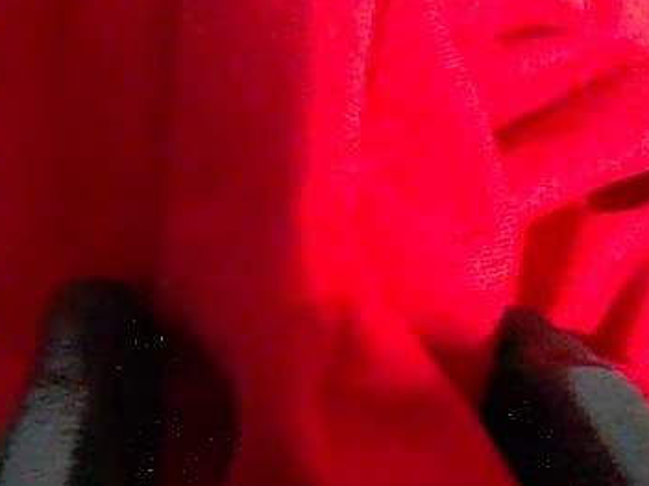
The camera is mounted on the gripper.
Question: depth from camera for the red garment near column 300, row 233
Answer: The camera is 7 centimetres from the red garment near column 300, row 233.

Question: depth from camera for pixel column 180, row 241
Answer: The camera is 8 centimetres from pixel column 180, row 241.

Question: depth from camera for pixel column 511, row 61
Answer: The camera is 11 centimetres from pixel column 511, row 61.

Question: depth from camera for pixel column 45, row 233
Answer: The camera is 9 centimetres from pixel column 45, row 233.

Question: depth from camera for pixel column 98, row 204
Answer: The camera is 9 centimetres from pixel column 98, row 204.

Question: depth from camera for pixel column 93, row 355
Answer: The camera is 7 centimetres from pixel column 93, row 355.

